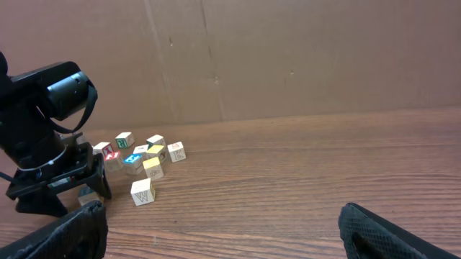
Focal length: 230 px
Should the end effector go left or right so it's aligned with the whitish wooden cube seen at (142, 191)?
left

Along the tool's pointing axis, how far past the tip is the whitish wooden cube seen at (142, 191) (inches)? No need to be exact.
9

